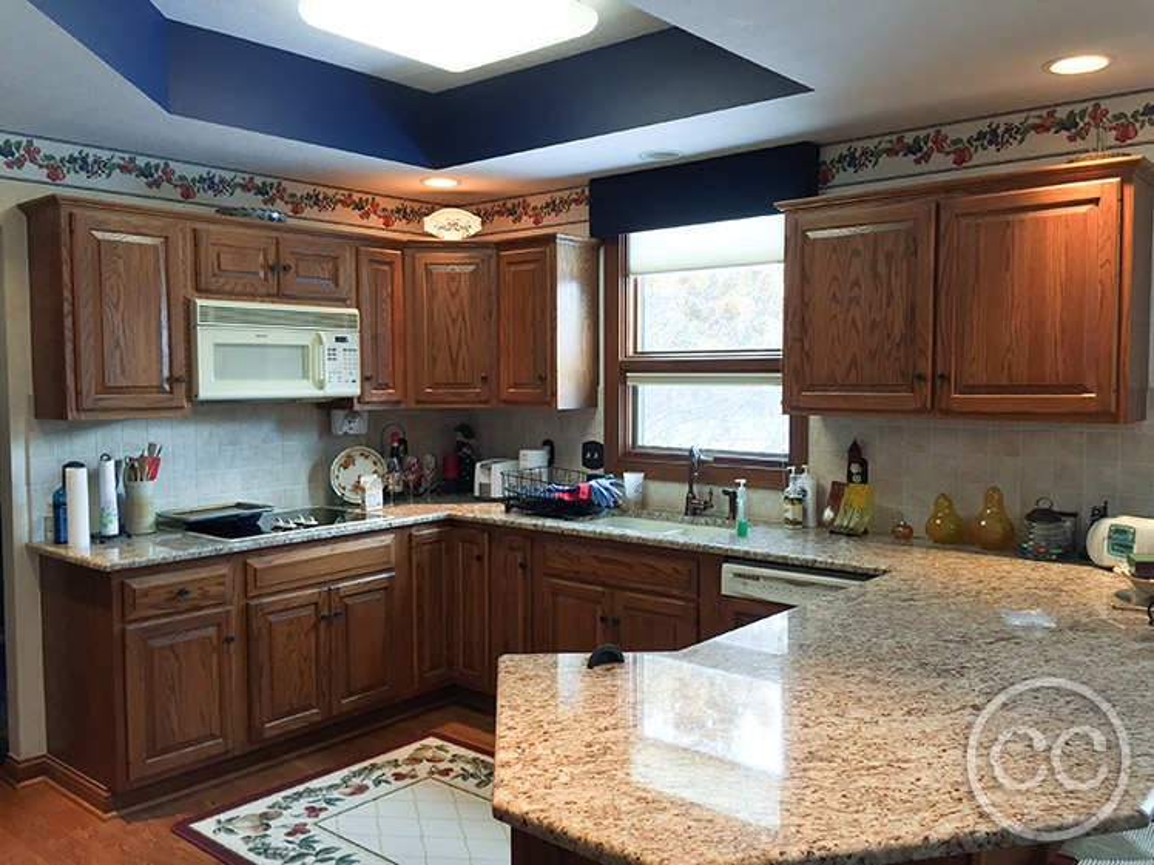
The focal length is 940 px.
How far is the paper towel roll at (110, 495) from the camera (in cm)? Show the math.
Edge pixels: (107, 454), (110, 537)
True size ≈ 31.1 cm
Size in pixels = √((110 - 107)² + (537 - 454)²) = 83 px
Depth = focal length × true size / size in pixels = 940 × 31.1 / 83 = 352.2 cm
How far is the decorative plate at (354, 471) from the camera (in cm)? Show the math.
Edge pixels: (374, 449), (337, 496)
True size ≈ 28.1 cm
Size in pixels = √((374 - 337)² + (496 - 449)²) = 60 px
Depth = focal length × true size / size in pixels = 940 × 28.1 / 60 = 440.2 cm
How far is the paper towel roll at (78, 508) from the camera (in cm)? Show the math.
Edge pixels: (75, 465), (78, 551)
True size ≈ 30.9 cm
Size in pixels = √((78 - 75)² + (551 - 465)²) = 86 px
Depth = focal length × true size / size in pixels = 940 × 30.9 / 86 = 337.7 cm
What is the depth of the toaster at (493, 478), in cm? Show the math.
Edge pixels: (474, 468), (519, 468)
True size ≈ 21.4 cm
Size in pixels = 519 - 474 = 45 px
Depth = focal length × true size / size in pixels = 940 × 21.4 / 45 = 447.0 cm
